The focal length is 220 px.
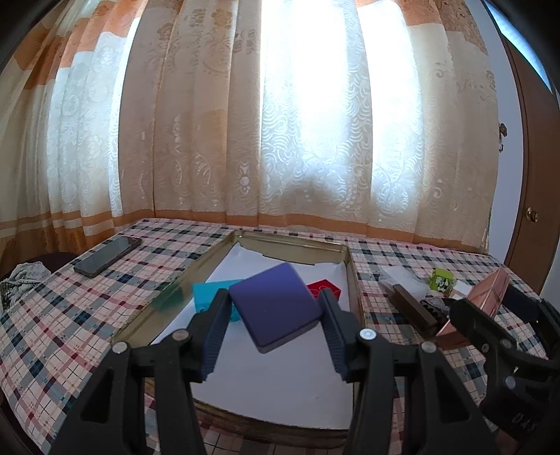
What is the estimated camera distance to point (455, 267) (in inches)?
14.99

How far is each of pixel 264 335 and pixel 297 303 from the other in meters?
0.023

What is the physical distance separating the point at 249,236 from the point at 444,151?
53.5 centimetres

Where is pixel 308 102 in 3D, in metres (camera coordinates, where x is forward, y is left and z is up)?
(0.418, -0.079, 0.316)

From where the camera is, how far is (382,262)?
1.291 ft

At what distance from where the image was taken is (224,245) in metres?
0.336

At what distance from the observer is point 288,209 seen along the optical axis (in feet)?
1.751

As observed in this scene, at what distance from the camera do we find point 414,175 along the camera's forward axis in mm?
425

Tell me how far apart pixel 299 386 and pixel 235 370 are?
0.192 feet

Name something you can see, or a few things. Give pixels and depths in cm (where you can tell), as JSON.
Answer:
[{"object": "gold tin tray", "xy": [352, 276]}, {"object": "purple flat box", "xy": [275, 308], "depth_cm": 10.3}, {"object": "red brick", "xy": [333, 287]}, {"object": "blue brick", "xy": [210, 297]}, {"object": "black phone", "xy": [106, 255], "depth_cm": 32.0}]

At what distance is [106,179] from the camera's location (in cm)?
50.4

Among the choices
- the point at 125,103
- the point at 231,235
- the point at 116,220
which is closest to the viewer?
the point at 231,235

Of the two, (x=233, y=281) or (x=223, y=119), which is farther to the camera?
(x=223, y=119)

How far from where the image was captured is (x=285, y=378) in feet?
0.523

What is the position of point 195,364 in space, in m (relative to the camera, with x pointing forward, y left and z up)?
(0.066, 0.029, -0.046)

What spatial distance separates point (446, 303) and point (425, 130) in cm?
43.1

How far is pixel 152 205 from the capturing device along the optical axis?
1.815ft

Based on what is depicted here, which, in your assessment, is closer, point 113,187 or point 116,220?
point 113,187
